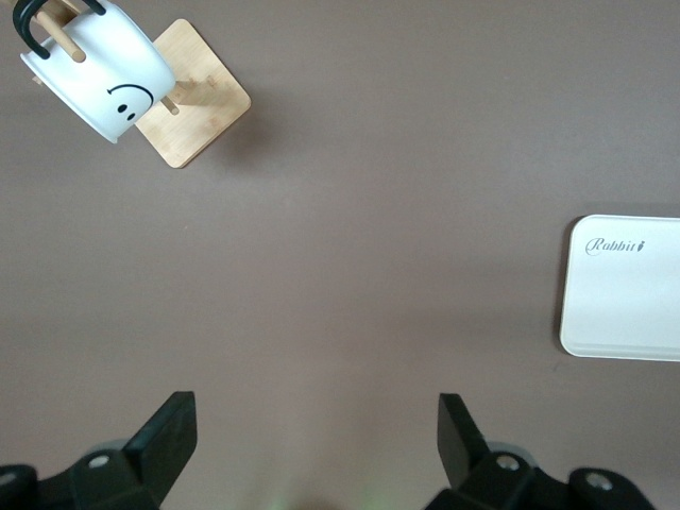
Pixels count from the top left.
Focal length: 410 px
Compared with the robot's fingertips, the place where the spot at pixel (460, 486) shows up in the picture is lower.
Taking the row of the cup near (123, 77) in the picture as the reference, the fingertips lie below it.
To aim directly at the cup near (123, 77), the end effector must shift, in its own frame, up.
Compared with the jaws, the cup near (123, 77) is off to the left.
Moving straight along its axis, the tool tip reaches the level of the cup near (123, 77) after 202 mm.
